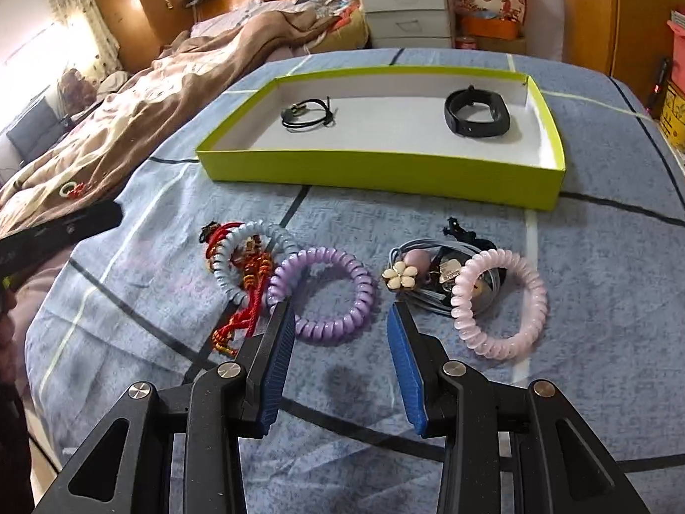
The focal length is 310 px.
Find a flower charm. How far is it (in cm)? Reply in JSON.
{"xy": [400, 276], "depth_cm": 14.3}
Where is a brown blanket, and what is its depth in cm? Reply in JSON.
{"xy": [98, 155], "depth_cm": 59.8}
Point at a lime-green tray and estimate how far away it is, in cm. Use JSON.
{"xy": [389, 139], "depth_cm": 23.5}
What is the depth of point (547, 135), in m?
0.171
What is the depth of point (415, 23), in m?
1.071
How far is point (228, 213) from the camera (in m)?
0.224
